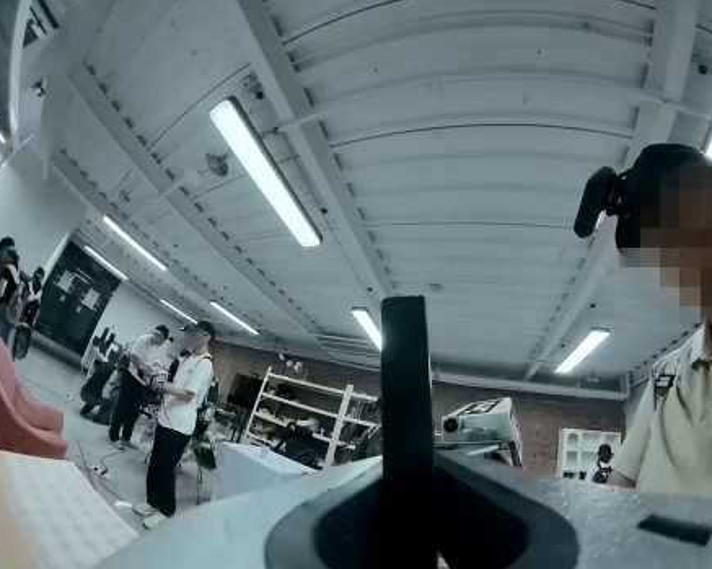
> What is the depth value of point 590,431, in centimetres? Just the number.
225.9
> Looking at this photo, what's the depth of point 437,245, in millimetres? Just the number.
2121
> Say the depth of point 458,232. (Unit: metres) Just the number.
1.922
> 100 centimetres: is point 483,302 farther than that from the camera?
yes
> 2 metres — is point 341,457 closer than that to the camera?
no
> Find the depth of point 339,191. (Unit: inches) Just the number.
73.6
